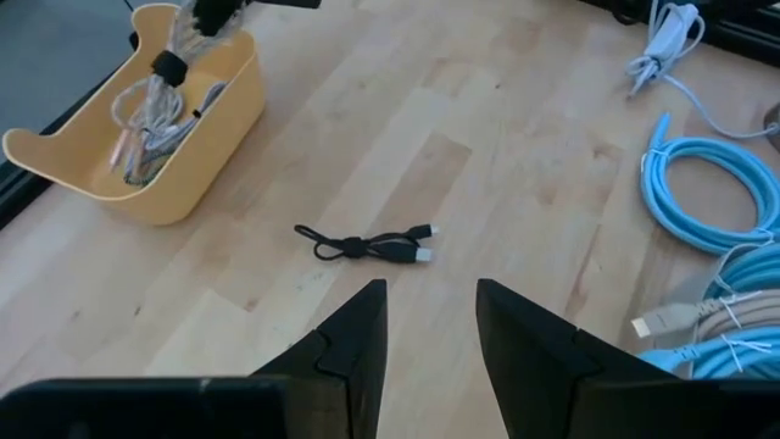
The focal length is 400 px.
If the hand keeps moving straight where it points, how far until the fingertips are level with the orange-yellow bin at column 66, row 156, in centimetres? Around 26.2 centimetres
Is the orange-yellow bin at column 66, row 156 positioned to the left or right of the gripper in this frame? Left
